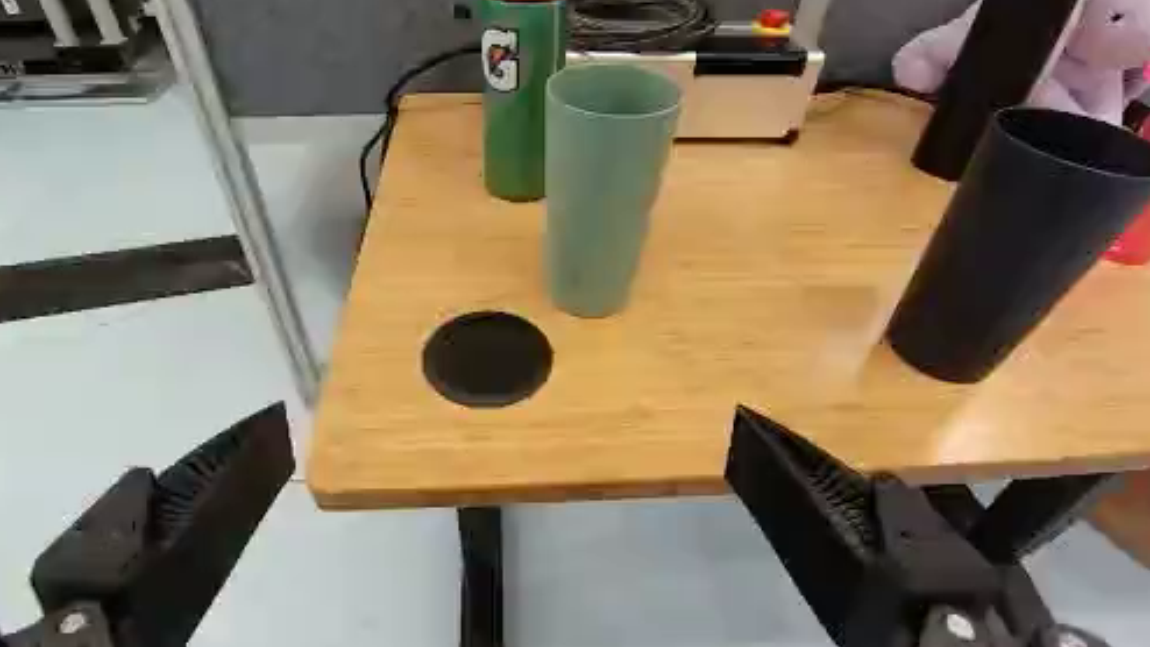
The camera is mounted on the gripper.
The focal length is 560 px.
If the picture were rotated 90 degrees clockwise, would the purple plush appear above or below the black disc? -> Below.
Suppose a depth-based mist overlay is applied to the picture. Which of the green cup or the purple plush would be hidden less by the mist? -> The green cup.
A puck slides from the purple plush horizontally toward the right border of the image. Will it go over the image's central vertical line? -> No.
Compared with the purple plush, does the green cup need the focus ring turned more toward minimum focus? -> Yes.
